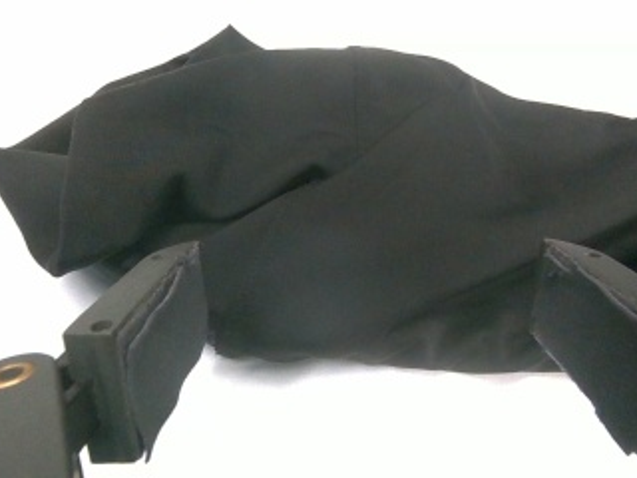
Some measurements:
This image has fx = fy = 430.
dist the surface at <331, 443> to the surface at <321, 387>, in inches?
0.7 inches.
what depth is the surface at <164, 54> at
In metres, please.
0.218 metres.
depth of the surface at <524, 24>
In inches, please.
12.5 inches.
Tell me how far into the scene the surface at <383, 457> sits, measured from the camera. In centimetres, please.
13.3 centimetres.
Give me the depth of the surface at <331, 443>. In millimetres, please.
132 millimetres.
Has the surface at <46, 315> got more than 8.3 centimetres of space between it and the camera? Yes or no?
Yes.
